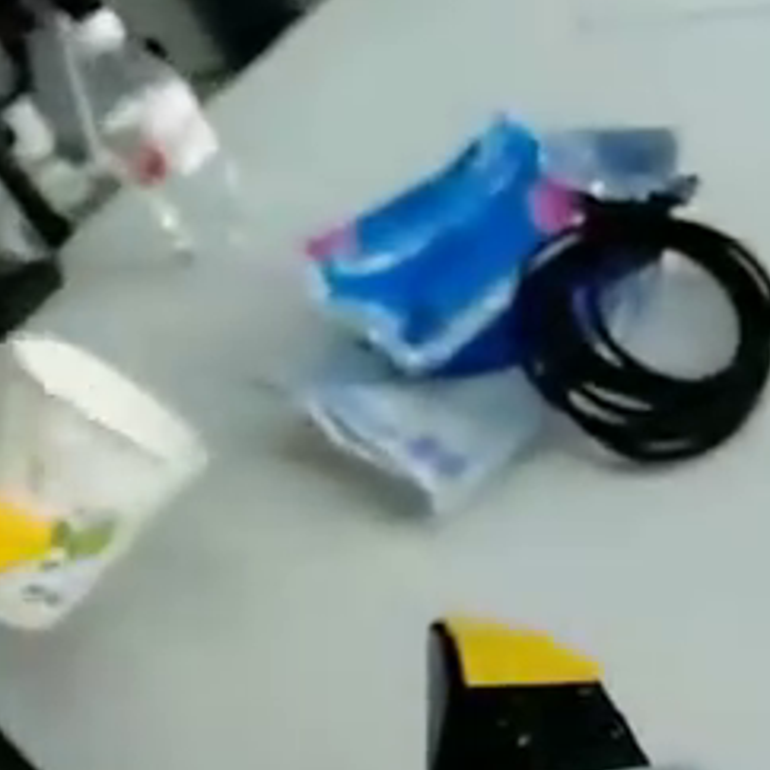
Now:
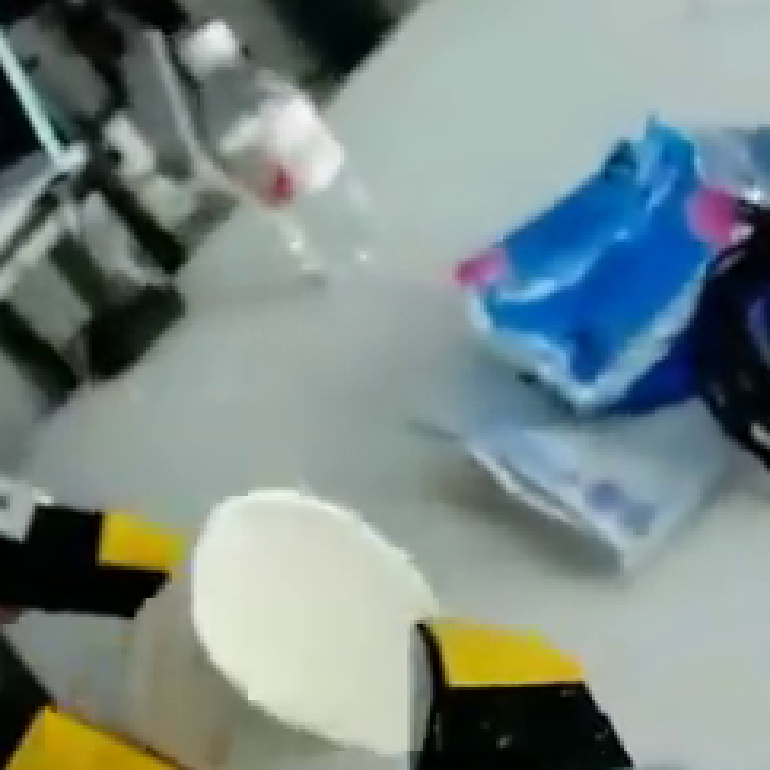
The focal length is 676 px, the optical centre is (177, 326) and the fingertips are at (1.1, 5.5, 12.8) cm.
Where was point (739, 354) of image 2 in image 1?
[561, 328]
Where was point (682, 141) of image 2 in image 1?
[528, 138]
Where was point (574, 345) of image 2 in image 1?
[407, 314]
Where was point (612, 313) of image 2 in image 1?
[446, 287]
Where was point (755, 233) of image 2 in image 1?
[587, 221]
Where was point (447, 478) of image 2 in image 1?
[287, 435]
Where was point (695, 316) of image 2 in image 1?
[522, 292]
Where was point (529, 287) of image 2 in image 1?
[368, 261]
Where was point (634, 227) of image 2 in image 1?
[473, 212]
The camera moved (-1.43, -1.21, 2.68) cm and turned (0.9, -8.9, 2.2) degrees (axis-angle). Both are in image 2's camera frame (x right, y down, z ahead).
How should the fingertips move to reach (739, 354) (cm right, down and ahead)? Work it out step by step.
In image 1: (561, 328)
Lens distortion: too large to triangulate
Estimated depth ≈ 16.2 cm
Right of the camera ≈ 18.1 cm
Down from the camera ≈ 0.9 cm
Offset = (right, down, depth) - fingertips = (18.1, 0.9, 16.2) - (1.1, 5.5, 12.8) = (17.0, -4.6, 3.4) cm
If I closed now, would that point be between the fingertips? no
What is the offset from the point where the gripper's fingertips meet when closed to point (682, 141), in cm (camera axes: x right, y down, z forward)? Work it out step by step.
In image 1: (528, 138)
Lens distortion: too large to triangulate
Estimated depth ≈ 20.9 cm
Right of the camera ≈ 20.3 cm
Down from the camera ≈ -7.4 cm
Offset = (right, down, depth) - fingertips = (20.3, -7.4, 20.9) - (1.1, 5.5, 12.8) = (19.2, -12.9, 8.1) cm
If I closed now, would that point be between the fingertips? no
